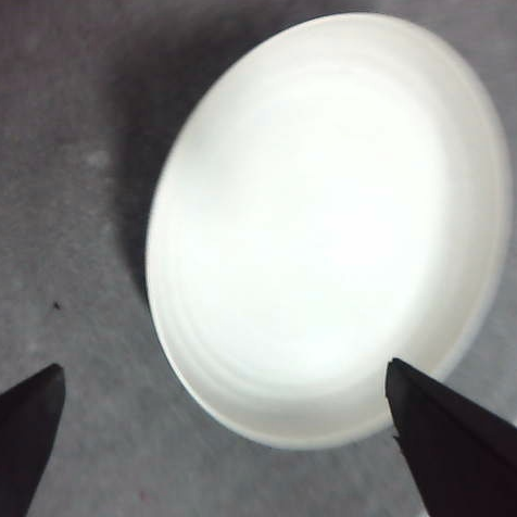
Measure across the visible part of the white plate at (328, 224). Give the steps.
Real span ≈ 21.2 cm
Edge pixels: (243, 435), (414, 25)
Span in the image = √((414 - 243)² + (435 - 25)²) = 444 px
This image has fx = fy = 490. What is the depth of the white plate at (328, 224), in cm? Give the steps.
Depth = focal length × real span / span in the image = 490 × 21.2 / 444 = 23.4 cm
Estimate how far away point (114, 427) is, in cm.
24.3
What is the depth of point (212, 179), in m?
0.223
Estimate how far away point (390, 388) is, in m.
0.120
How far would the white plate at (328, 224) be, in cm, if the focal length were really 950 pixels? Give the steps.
Depth = focal length × real span / span in the image = 950 × 21.2 / 444 = 45.4 cm
